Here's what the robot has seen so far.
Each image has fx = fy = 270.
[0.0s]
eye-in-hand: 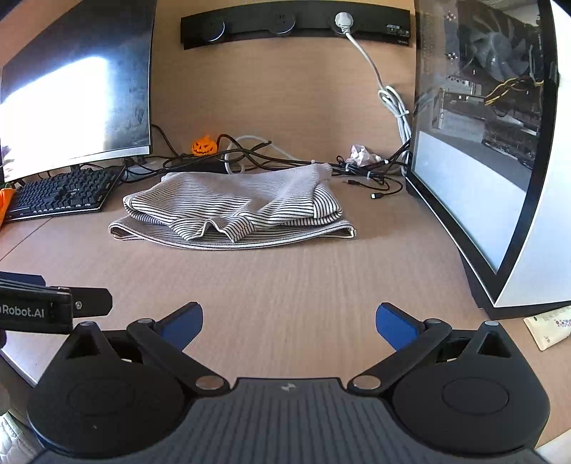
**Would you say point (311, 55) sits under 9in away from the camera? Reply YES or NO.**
NO

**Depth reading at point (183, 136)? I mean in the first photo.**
Around 22.1in

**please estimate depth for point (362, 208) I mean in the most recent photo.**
Around 15.6in

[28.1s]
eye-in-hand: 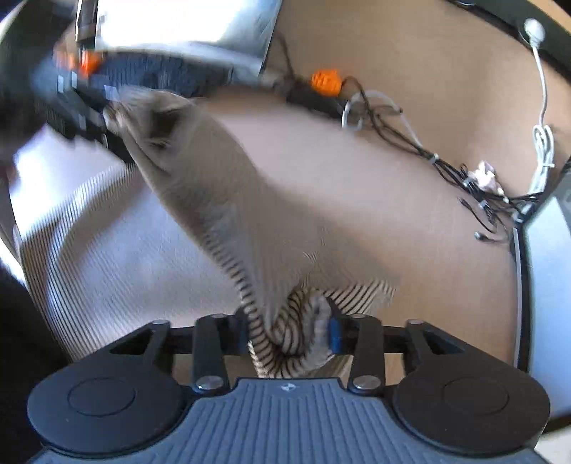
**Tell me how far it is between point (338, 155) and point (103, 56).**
Around 27.0in

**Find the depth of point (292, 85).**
Around 18.2in

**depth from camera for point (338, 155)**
Around 14.7in

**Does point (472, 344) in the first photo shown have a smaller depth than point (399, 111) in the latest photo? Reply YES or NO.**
YES

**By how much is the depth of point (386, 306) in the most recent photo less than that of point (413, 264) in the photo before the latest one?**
1.7in

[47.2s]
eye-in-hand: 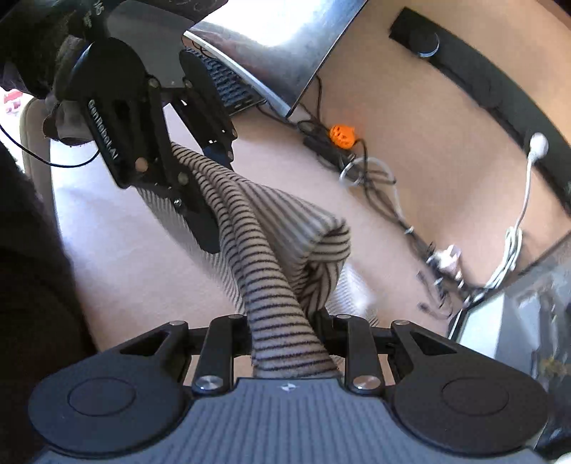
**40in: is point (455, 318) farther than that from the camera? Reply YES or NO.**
NO

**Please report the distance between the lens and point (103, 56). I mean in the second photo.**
Around 17.8in

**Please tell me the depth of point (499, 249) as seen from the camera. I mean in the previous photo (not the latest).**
Around 12.5in

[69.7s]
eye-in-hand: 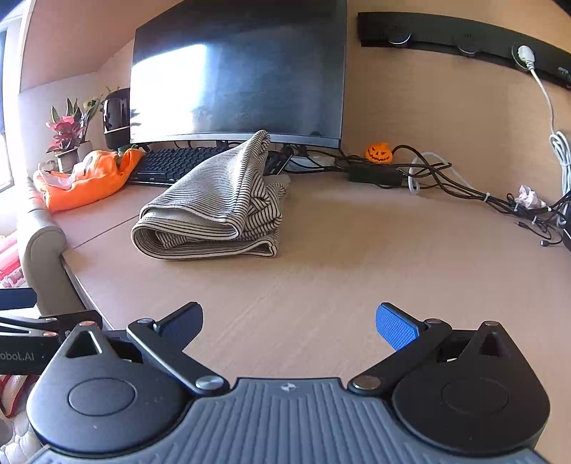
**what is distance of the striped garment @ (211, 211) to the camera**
Around 10.6in

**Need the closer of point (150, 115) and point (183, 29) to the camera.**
Point (183, 29)

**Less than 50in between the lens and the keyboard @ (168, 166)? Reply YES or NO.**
YES

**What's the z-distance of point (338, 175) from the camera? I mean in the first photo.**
Around 20.5in

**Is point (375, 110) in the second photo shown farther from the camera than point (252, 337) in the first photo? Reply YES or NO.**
YES

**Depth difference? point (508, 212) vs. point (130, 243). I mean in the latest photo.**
Around 2.4in

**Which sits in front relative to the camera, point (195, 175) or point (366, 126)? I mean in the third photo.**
Point (195, 175)

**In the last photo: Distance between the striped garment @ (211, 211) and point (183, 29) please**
Around 21.6in

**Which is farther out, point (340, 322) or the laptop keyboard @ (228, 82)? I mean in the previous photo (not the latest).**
The laptop keyboard @ (228, 82)

